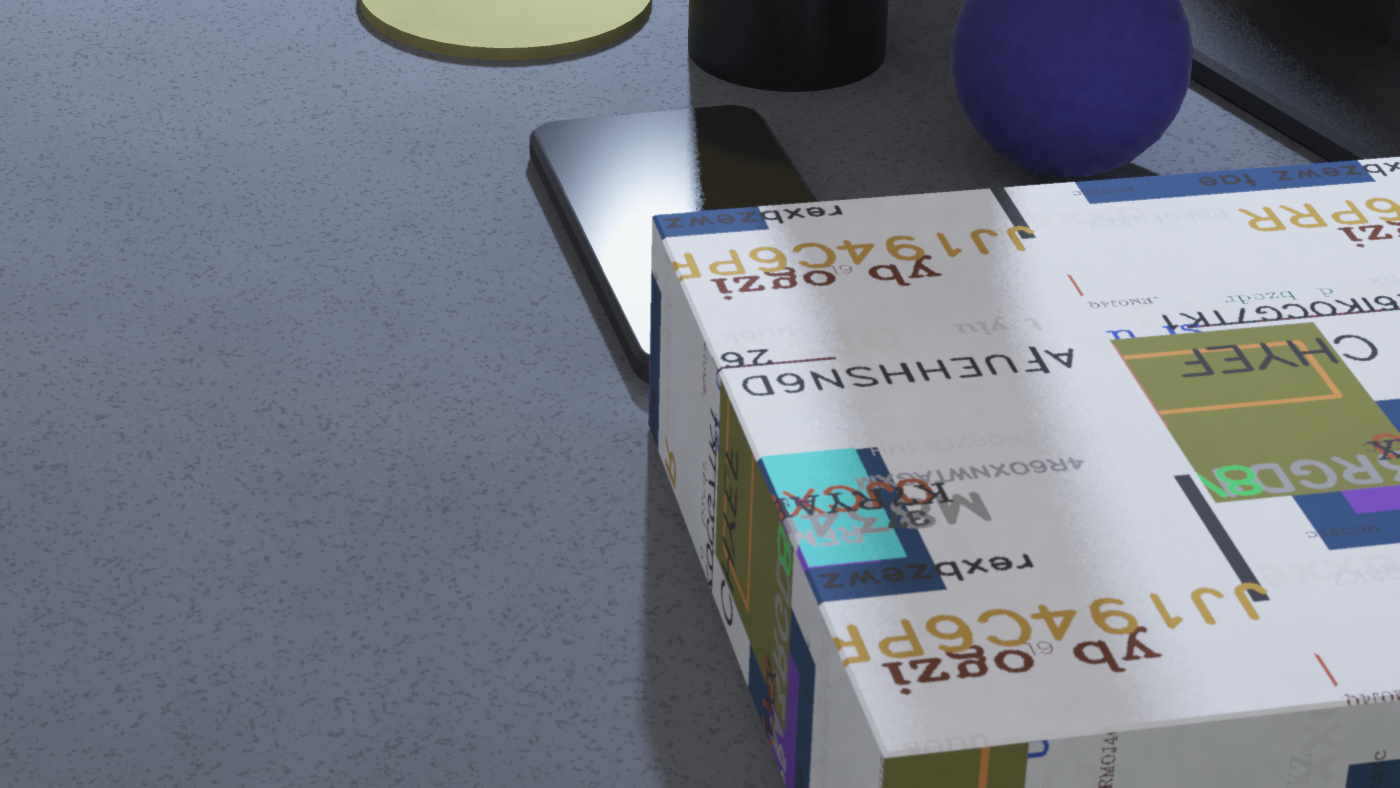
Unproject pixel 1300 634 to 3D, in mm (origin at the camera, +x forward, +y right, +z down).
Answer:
(583, 112, 45)

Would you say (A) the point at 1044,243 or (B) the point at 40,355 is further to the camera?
(B) the point at 40,355

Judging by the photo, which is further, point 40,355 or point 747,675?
point 40,355

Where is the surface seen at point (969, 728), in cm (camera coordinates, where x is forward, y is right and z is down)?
(55.6, 4.8, 6.0)

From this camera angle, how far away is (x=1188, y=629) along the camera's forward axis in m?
0.584

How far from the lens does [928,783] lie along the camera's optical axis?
1.818 feet

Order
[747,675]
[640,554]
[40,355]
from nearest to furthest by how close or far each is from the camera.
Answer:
1. [747,675]
2. [640,554]
3. [40,355]

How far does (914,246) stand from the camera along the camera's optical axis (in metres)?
0.713

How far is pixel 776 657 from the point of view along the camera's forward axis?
631 mm

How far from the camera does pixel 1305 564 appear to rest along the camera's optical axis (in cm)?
60.4

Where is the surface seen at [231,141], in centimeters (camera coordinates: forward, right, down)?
(88.3, -13.3, -7.1)

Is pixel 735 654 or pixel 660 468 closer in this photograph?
pixel 735 654

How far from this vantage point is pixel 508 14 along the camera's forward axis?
95.3cm

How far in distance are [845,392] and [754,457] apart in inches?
1.25

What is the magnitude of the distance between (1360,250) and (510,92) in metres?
0.292

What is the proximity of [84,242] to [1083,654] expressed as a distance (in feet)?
1.167

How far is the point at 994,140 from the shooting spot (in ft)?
2.814

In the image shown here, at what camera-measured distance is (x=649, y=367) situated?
745 mm

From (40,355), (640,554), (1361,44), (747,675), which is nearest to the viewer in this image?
(747,675)

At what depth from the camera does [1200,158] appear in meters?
0.888

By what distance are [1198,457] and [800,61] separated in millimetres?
307

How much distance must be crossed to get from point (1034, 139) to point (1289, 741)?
309 mm

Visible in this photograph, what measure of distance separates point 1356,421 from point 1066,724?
12.9 centimetres
